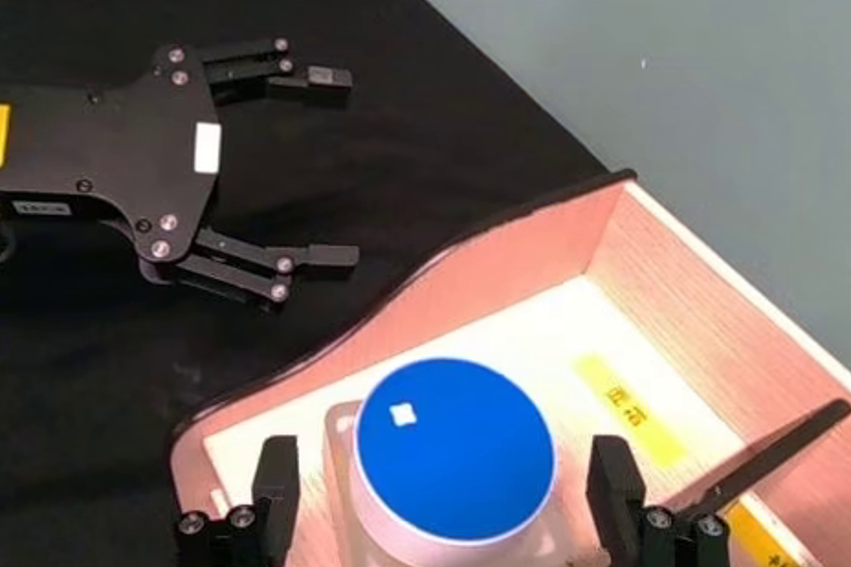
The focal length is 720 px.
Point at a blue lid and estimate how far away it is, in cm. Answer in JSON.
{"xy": [455, 448], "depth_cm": 18.6}
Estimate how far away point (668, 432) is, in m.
0.265
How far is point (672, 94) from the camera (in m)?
0.457
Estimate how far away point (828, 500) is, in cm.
24.0
